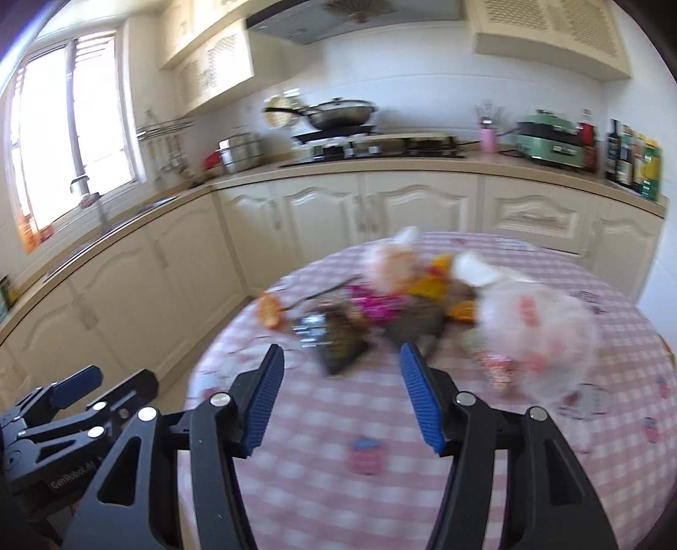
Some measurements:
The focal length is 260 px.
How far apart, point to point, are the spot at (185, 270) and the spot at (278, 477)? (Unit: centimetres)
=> 122.1 cm.
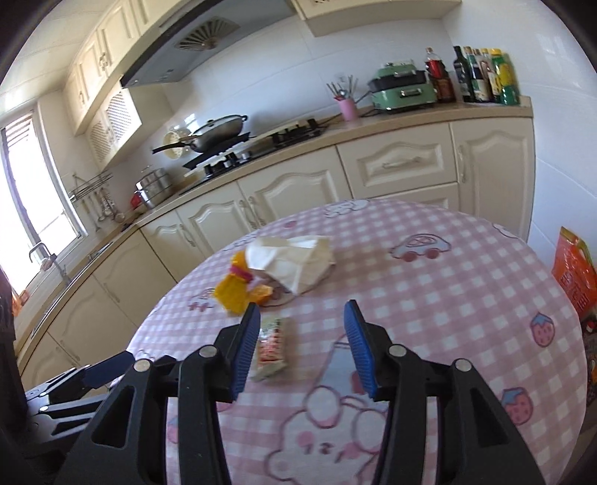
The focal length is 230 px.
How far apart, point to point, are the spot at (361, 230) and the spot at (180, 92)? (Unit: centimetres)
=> 163.9 cm.
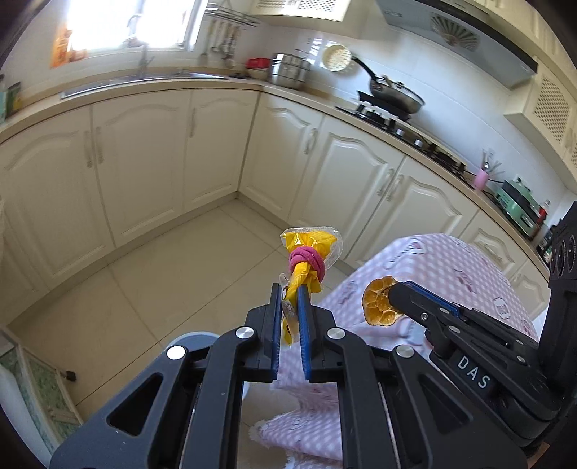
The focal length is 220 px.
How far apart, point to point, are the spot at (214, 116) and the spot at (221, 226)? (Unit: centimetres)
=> 62.3 cm.
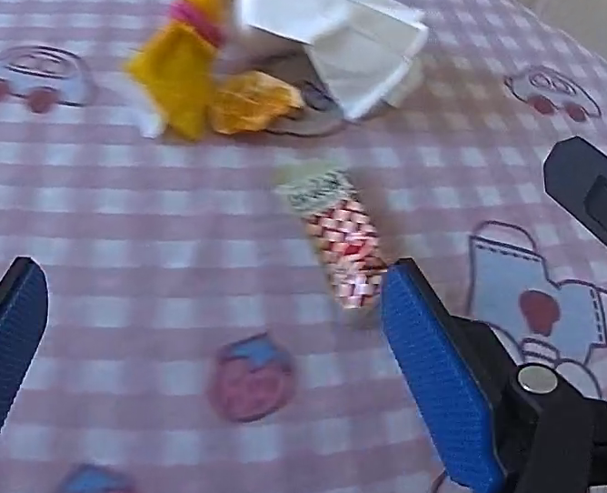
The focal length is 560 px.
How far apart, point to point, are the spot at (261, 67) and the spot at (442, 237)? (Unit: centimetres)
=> 12.4 cm.
